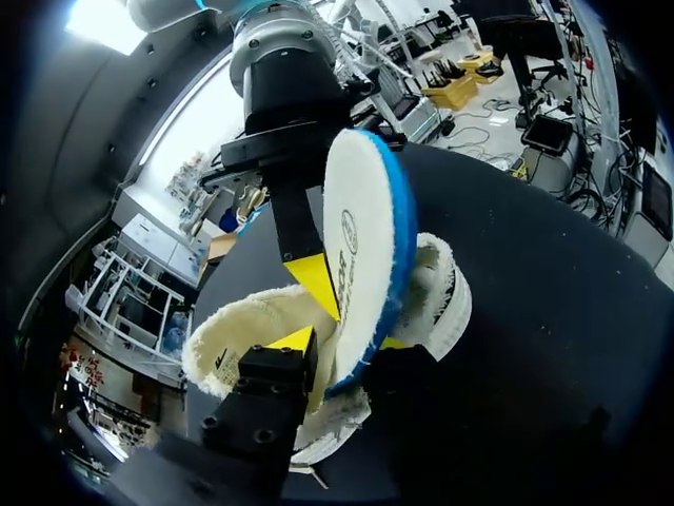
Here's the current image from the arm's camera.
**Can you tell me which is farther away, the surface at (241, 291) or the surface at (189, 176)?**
surface at (189, 176)

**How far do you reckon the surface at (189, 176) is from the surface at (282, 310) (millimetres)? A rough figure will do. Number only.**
4906

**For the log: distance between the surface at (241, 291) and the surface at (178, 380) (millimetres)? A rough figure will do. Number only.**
3223

